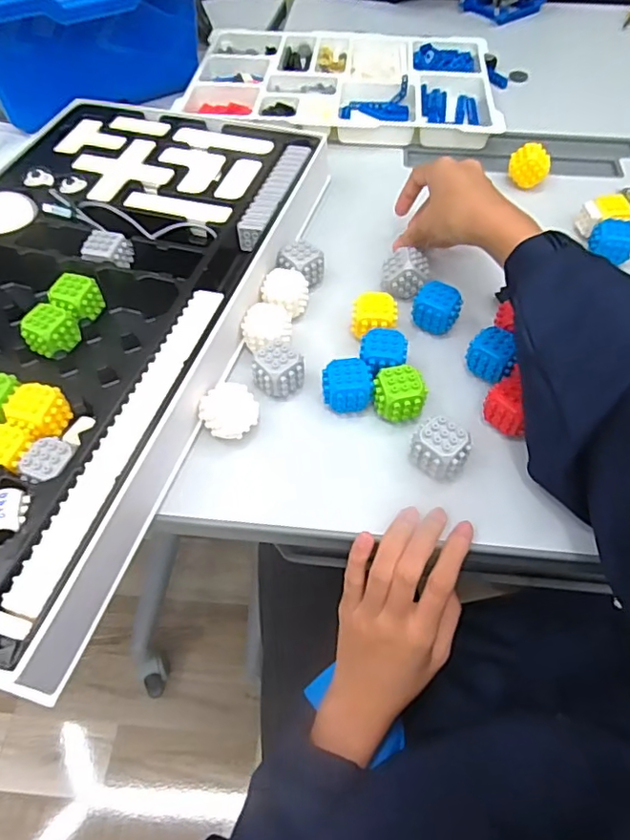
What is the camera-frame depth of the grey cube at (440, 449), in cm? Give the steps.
Edges: (452, 421), (425, 475)
Real size across the view ~ 4.3 cm
Size in the image = sqrt((452 - 425)**2 + (475 - 421)**2) = 60 px
Focal length ~ 560 px
Depth = focal length * real size / size in the image = 560 * 4.3 / 60 = 40.1 cm
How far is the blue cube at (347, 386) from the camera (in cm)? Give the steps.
Edges: (347, 358), (347, 415)
Real size across the view ~ 4.4 cm
Size in the image = 415 - 358 = 57 px
Depth = focal length * real size / size in the image = 560 * 4.4 / 57 = 43.2 cm
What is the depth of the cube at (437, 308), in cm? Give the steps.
Edges: (436, 280), (436, 336)
Real size across the view ~ 4.8 cm
Size in the image = 336 - 280 = 56 px
Depth = focal length * real size / size in the image = 560 * 4.8 / 56 = 48.0 cm
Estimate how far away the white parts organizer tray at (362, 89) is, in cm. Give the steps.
Edges: (180, 103), (505, 120)
Real size across the view ~ 41.5 cm
Size in the image = sqrt((505 - 180)**2 + (120 - 103)**2) = 325 px
Depth = focal length * real size / size in the image = 560 * 41.5 / 325 = 71.5 cm
